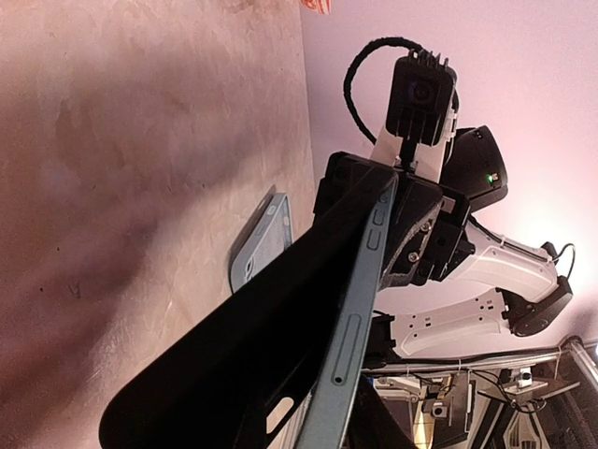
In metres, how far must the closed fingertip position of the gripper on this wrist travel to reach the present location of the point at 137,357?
0.077

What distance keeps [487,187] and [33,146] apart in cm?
29.9

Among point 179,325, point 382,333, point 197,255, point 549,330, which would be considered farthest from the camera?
point 549,330

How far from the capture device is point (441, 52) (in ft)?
1.841

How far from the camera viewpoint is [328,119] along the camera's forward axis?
612 millimetres

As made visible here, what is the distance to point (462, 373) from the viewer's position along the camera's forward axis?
2.525 feet

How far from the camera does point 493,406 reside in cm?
339.6

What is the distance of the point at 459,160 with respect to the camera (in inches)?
10.11

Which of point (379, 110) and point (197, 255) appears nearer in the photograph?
point (197, 255)

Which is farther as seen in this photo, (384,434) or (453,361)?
(453,361)

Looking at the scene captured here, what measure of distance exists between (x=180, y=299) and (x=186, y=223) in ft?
0.134

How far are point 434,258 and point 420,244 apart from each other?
0.086 feet

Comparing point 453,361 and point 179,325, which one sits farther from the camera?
point 453,361

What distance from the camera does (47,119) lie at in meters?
0.079

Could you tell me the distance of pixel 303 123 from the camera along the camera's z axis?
531 mm

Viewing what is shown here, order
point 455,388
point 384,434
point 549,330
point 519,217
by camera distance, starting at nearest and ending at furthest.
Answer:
point 384,434 < point 519,217 < point 549,330 < point 455,388

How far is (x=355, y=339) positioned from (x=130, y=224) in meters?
0.101

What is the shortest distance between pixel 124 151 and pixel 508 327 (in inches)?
20.64

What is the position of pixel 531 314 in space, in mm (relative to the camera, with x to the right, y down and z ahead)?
(330, 128, 380)

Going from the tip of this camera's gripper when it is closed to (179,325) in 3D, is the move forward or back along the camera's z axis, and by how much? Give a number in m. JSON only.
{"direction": "forward", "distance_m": 0.065}

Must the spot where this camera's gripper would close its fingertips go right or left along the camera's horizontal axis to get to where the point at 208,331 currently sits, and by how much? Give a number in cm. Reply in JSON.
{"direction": "left", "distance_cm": 2.3}

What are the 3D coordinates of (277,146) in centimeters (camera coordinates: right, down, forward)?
(-2.6, -8.8, 36.4)

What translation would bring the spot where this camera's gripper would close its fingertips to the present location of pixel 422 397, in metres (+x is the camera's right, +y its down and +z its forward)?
(0.370, 0.468, 0.765)

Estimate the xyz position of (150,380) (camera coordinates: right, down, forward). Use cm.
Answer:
(-3.3, 3.4, 6.2)

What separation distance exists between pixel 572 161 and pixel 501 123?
204 mm

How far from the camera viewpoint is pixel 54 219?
0.085 meters

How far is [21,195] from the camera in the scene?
0.072 meters
